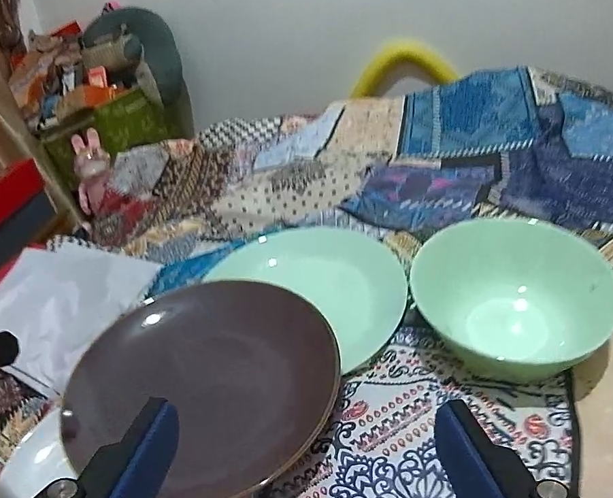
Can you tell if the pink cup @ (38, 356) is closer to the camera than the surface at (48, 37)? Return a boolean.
I can't find the pink cup in this picture.

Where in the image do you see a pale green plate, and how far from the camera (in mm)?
(330, 286), 360 mm

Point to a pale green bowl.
(516, 296)

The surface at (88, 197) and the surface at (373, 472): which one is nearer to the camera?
The surface at (373, 472).

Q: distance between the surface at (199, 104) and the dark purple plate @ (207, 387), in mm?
~1683 mm.

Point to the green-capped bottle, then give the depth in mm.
I'd need a view that shows the green-capped bottle, and this one doesn't.

